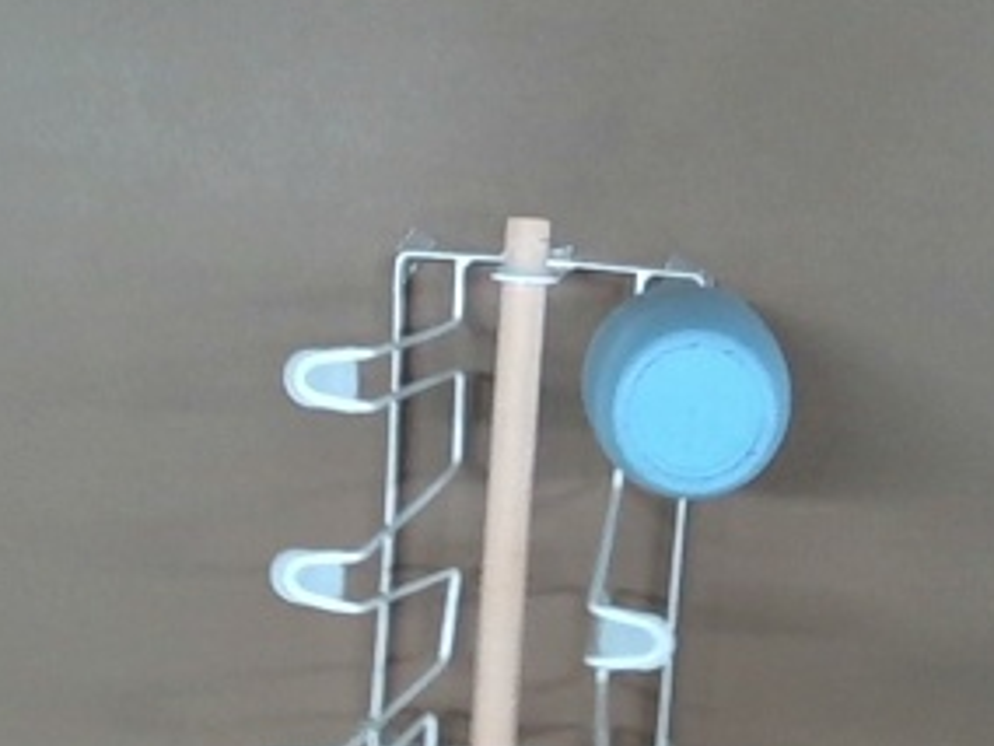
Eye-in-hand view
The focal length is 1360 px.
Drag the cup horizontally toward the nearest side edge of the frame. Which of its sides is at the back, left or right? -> Left
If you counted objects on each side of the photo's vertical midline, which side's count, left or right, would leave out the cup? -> Left
